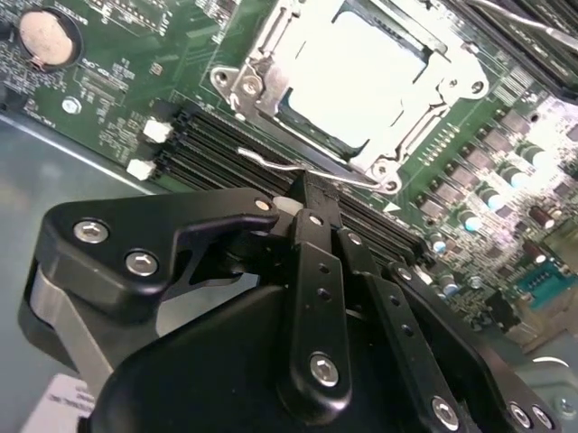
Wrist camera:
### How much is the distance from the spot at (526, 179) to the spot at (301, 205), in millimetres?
112

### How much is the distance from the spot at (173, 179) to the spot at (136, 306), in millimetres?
116

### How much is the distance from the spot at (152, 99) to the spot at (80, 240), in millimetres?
109

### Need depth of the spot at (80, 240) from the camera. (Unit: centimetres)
7.0

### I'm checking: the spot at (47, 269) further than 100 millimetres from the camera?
no

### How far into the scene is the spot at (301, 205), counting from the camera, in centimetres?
14.1

